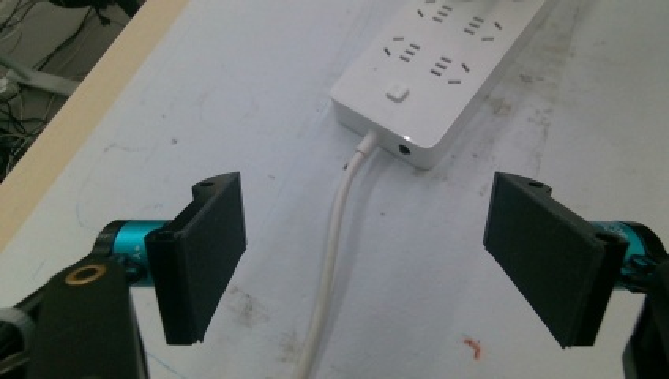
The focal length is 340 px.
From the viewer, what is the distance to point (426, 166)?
0.756 ft

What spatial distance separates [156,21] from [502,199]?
16.36 inches

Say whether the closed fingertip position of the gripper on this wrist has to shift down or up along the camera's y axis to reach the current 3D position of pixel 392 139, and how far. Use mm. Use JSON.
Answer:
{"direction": "up", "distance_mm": 41}

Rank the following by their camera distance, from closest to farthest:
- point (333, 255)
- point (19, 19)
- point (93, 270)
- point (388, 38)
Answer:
1. point (93, 270)
2. point (333, 255)
3. point (388, 38)
4. point (19, 19)

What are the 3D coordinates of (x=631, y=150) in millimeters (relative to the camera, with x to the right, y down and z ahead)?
(187, -24, 214)

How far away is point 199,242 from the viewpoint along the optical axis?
7.8 centimetres

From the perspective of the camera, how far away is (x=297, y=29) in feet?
1.037

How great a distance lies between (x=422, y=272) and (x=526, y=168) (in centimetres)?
9.7

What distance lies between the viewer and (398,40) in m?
0.248

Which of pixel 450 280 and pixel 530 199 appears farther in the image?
pixel 450 280

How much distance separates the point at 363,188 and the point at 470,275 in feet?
0.289

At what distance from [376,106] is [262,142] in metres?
0.097

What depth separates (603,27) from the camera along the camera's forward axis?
0.252 m

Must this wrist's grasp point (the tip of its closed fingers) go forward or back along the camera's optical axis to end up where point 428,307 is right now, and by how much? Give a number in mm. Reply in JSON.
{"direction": "forward", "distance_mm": 88}

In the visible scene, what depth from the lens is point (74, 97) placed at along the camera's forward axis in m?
0.366

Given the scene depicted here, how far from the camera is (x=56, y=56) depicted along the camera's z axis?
4.773 feet

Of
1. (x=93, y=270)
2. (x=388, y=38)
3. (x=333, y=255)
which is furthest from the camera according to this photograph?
(x=388, y=38)

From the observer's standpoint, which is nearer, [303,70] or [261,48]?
[303,70]

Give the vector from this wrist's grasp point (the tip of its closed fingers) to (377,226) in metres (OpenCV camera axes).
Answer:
(0.019, 0.017, 0.114)

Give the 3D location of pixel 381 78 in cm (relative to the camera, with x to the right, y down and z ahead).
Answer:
(3.2, -7.7, 23.7)

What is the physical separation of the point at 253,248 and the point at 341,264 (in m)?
0.064

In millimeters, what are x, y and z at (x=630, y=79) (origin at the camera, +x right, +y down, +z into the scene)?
(202, -75, 233)

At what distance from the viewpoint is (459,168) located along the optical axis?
232 millimetres

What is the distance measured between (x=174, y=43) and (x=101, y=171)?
146 millimetres

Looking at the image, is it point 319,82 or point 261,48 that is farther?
point 261,48

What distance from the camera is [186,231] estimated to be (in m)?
0.072

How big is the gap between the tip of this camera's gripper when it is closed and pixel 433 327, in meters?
0.120
